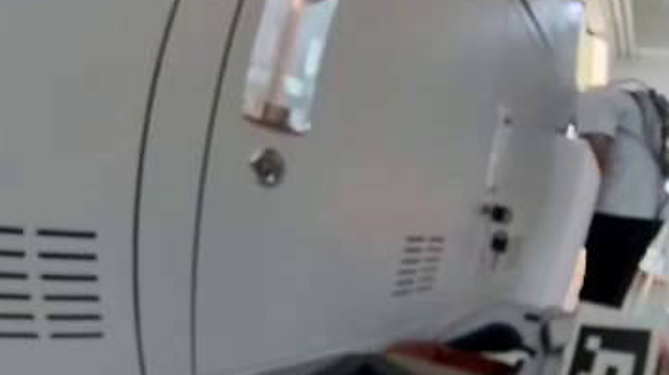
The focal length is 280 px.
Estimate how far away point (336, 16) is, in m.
0.163
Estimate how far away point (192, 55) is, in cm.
11.9
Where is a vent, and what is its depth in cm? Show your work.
Pixel: (421, 256)
Edge pixels: (414, 294), (426, 234)
Apparent size = √((426 − 414)² + (294 − 234)²) = 61 px
Actual size ≈ 6.4 cm
Distance = focal length × actual size / apparent size = 280 × 6.4 / 61 = 29.4 cm
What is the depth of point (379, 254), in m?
0.241
